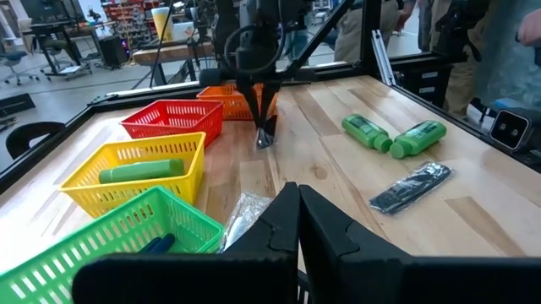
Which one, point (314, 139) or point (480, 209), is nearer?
point (480, 209)

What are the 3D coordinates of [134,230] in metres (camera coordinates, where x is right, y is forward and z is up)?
(-0.160, 0.317, -0.088)

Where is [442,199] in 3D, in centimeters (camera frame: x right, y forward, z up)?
(21.3, 34.1, -5.6)

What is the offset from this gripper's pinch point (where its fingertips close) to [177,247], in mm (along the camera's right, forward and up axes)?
(-124, 217, -92)

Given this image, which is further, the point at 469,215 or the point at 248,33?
the point at 248,33

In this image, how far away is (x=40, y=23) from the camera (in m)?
3.65

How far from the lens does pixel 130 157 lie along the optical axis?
0.48m

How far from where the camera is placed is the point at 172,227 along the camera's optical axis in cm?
33.5

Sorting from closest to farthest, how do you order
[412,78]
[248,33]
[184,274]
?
1. [184,274]
2. [248,33]
3. [412,78]

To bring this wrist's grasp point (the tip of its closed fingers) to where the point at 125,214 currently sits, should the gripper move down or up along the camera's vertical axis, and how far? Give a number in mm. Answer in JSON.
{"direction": "down", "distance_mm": 48}

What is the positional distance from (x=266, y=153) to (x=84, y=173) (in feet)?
0.94

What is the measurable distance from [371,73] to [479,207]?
0.64 meters

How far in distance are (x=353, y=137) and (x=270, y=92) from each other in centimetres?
19.1

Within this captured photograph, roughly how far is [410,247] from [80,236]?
0.34 m

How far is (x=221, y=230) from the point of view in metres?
0.25

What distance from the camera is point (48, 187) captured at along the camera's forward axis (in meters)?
0.48

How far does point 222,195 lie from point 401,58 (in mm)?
813

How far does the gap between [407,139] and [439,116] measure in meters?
0.19

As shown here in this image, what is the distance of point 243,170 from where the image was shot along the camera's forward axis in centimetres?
46.6

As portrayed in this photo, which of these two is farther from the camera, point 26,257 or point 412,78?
point 412,78

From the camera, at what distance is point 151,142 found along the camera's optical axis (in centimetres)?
47.0

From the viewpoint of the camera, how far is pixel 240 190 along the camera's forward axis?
0.42 m

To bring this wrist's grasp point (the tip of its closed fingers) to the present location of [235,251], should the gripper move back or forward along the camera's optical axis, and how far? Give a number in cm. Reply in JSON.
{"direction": "back", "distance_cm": 5.1}

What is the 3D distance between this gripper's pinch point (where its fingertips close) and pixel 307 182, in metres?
0.31

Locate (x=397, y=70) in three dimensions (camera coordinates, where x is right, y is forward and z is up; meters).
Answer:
(0.409, 0.890, 0.277)

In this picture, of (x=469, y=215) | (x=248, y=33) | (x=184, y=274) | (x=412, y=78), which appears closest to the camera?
(x=184, y=274)

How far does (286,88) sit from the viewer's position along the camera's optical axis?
845 millimetres
